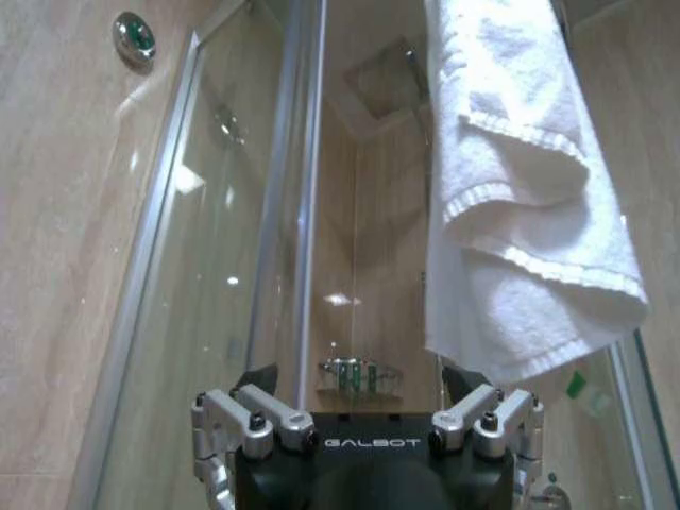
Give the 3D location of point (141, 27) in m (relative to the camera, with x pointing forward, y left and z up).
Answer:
(0.815, 0.482, 0.406)

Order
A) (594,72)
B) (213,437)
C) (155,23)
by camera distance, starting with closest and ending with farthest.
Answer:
1. (213,437)
2. (155,23)
3. (594,72)

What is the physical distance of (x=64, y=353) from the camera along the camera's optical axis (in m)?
0.61

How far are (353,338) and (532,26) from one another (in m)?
1.11

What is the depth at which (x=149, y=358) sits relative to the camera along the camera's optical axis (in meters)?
0.66

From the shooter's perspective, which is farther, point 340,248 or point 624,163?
point 340,248

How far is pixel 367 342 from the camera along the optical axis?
1.36 meters

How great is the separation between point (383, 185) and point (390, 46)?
0.57 metres

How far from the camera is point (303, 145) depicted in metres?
0.57

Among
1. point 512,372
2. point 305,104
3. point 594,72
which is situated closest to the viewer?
point 512,372

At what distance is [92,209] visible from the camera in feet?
2.26

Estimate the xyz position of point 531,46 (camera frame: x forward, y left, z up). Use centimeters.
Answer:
(40.4, -21.7, 18.4)

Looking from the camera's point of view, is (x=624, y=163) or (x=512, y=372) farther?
(x=624, y=163)

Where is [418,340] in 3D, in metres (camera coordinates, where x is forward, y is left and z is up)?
(1.241, -0.260, -0.225)

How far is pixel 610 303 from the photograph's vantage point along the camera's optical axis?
0.36 meters

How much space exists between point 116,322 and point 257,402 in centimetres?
69.2

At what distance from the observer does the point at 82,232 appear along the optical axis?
0.67 meters

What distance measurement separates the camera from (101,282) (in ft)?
2.23

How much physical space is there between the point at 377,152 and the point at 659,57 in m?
0.99

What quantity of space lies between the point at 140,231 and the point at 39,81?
0.26m

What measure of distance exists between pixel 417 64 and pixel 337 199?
21.63 inches

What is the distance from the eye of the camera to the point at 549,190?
392mm
